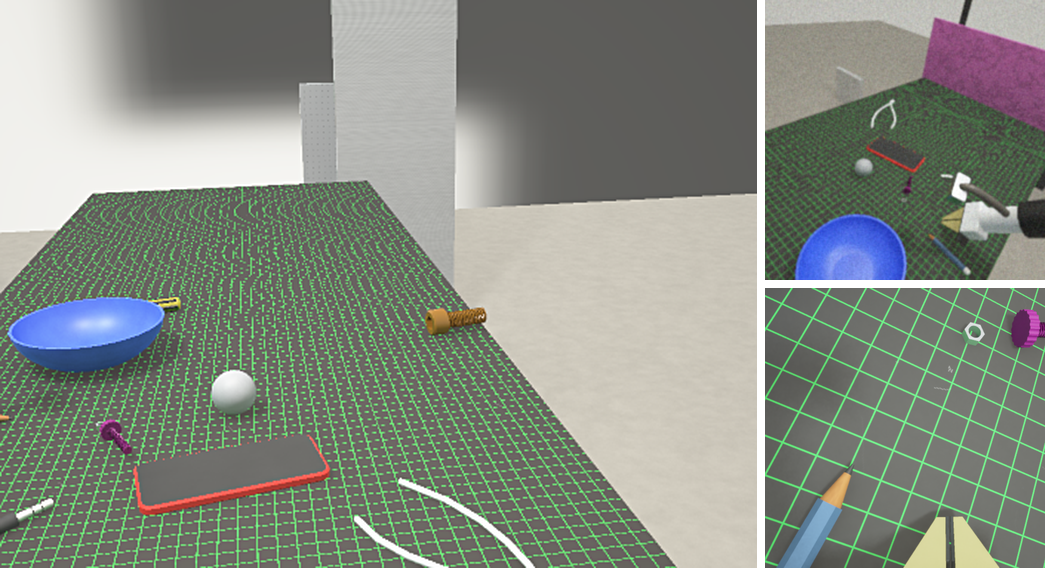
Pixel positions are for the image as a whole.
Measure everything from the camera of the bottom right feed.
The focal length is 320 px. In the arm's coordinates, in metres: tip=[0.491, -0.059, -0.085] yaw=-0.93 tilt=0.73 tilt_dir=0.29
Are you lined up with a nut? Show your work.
Nut: at (975, 329)
Where the gripper would land if lowered vertically: (946, 524)
Error right in the picture ≈ 0.017 m
Error up in the picture ≈ 0.098 m
Picture right, in the arm's axes = (cos(yaw), sin(yaw)) = (cos(-0.93), sin(-0.93)) = (0.598, -0.802)
Picture up, in the arm's axes = (-sin(yaw), cos(yaw)) = (0.802, 0.598)
Move = error right × picture right + error up × picture up = 0.017 × (0.598, -0.802) + 0.098 × (0.802, 0.598) = (0.089, 0.045) m
New position = tip + move = (0.491, -0.059) + (0.089, 0.045) = (0.580, -0.014) m
Distance to move = √(0.089² + 0.045²) = 0.100 m
Lined up (within 0.02 m)? 0.100 ≥ 0.02, so no
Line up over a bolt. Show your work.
Bolt: at (1032, 328)
Where the gripper would land if lowered vertically: (946, 524)
Error right in the picture ≈ 0.042 m
Error up in the picture ≈ 0.093 m
Picture right, in the arm's axes = (cos(yaw), sin(yaw)) = (cos(-0.93), sin(-0.93)) = (0.598, -0.802)
Picture up, in the arm's axes = (-sin(yaw), cos(yaw)) = (0.802, 0.598)
Move = error right × picture right + error up × picture up = 0.042 × (0.598, -0.802) + 0.093 × (0.802, 0.598) = (0.100, 0.022) m
New position = tip + move = (0.491, -0.059) + (0.100, 0.022) = (0.591, -0.037) m
Distance to move = √(0.100² + 0.022²) = 0.102 m
Already lined up (within 0.02 m)? 0.102 ≥ 0.02, so no
